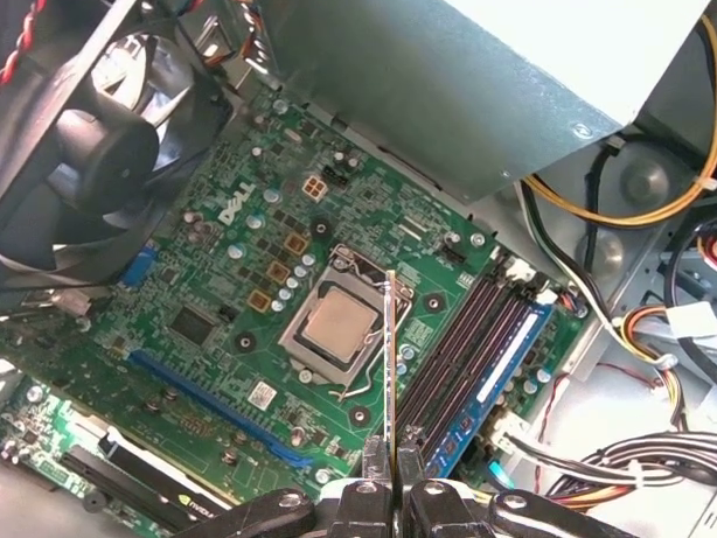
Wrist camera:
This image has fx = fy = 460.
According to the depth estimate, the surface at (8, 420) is 24.8 centimetres from the camera.
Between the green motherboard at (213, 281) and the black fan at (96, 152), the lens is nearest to the black fan.
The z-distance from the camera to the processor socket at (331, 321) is 25.2 centimetres.
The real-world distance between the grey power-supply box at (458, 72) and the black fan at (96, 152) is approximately 11.4 centimetres.
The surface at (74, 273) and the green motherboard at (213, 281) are 8.8 centimetres apart.
